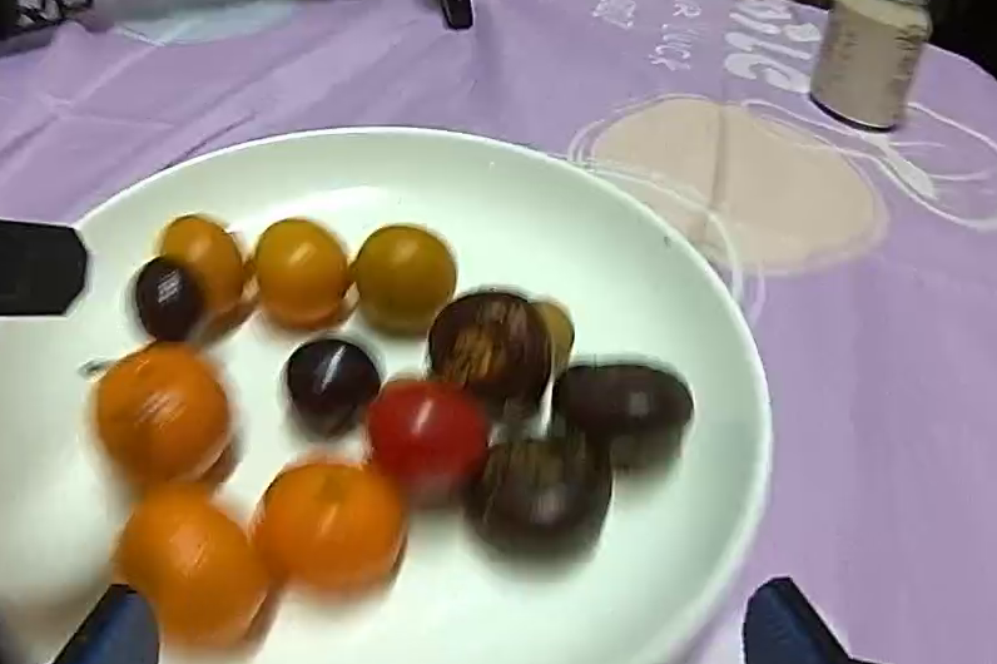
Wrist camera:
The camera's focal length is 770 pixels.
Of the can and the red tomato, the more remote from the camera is the can.
